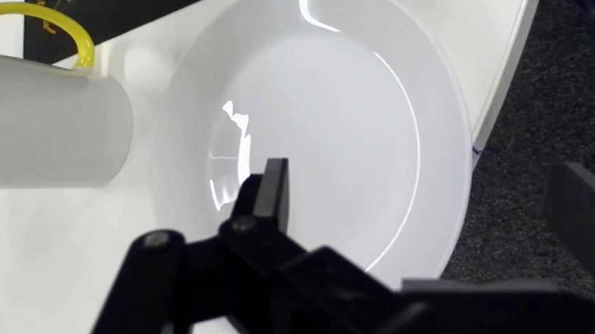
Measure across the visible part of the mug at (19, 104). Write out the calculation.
Physical size ~ 11.6 cm
Edges: (18, 2), (21, 187)
Size in the image = sqrt((21 - 18)**2 + (187 - 2)**2) = 185 px
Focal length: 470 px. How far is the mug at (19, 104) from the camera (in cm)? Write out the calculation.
Depth = focal length * physical size / size in the image = 470 * 11.6 / 185 = 29.5 cm
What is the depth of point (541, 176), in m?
0.891
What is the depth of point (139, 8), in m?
0.336
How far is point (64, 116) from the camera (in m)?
0.285
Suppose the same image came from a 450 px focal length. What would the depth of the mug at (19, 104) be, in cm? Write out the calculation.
Depth = focal length * physical size / size in the image = 450 * 11.6 / 185 = 28.2 cm
